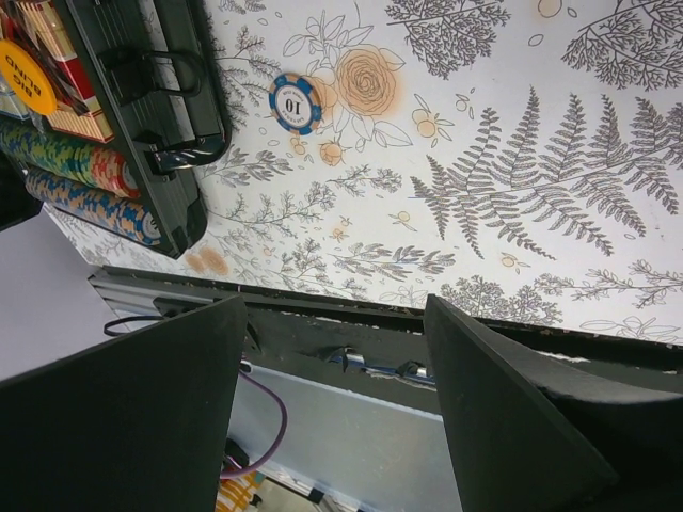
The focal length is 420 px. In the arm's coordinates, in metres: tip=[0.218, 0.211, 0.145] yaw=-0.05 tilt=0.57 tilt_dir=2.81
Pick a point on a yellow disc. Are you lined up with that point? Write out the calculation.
Yellow disc: pixel (19, 69)
Spot straight below the gripper: (459, 149)
Error right in the image: about -0.275 m
Error up in the image: about 0.021 m
Image right, in the arm's axes = (cos(yaw), sin(yaw)) = (cos(-0.05), sin(-0.05)) = (0.999, -0.050)
Image up, in the arm's axes = (-sin(yaw), cos(yaw)) = (0.050, 0.999)
Move = error right * image right + error up * image up = -0.275 * (0.999, -0.050) + 0.021 * (0.050, 0.999) = (-0.274, 0.035) m
Goal = tip + move = (0.218, 0.211) + (-0.274, 0.035) = (-0.056, 0.246) m
Distance to move = sqrt((-0.274)^2 + 0.035^2) = 0.276 m
Lined up (within 0.02 m)? 0.276 >= 0.02, so no
